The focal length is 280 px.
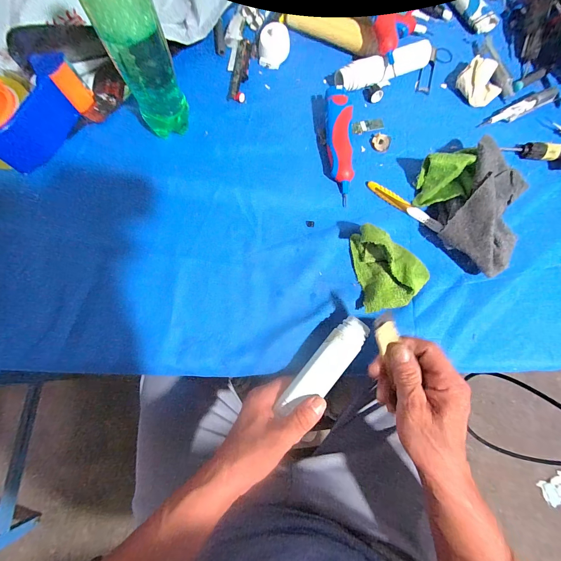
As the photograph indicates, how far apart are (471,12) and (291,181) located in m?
0.403

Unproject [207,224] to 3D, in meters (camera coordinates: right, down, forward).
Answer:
(-0.094, -0.073, 0.367)

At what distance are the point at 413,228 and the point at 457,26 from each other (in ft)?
1.204

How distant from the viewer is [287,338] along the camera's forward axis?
333 mm

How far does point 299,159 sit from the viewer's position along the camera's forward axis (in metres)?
0.396

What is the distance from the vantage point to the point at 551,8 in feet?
1.395

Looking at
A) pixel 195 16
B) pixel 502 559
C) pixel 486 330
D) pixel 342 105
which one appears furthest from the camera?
pixel 195 16

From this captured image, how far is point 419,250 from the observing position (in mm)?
363

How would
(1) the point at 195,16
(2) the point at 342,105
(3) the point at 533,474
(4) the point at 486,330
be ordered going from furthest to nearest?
(3) the point at 533,474 → (1) the point at 195,16 → (2) the point at 342,105 → (4) the point at 486,330

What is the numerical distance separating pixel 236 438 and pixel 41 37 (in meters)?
0.514

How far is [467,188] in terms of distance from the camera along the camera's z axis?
1.147ft

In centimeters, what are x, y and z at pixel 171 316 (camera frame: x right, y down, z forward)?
(-12.9, 4.3, 33.7)

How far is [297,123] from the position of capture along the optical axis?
0.411 meters

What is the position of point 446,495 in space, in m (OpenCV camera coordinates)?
(0.143, 0.185, 0.244)

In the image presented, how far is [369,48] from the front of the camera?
417mm

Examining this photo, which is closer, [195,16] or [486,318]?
[486,318]

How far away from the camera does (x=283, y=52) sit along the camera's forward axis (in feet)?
1.410

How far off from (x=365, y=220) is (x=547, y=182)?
261 millimetres

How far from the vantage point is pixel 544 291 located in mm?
353

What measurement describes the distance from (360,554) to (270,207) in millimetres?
418

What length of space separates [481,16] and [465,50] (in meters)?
0.051

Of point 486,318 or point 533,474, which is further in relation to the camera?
point 533,474
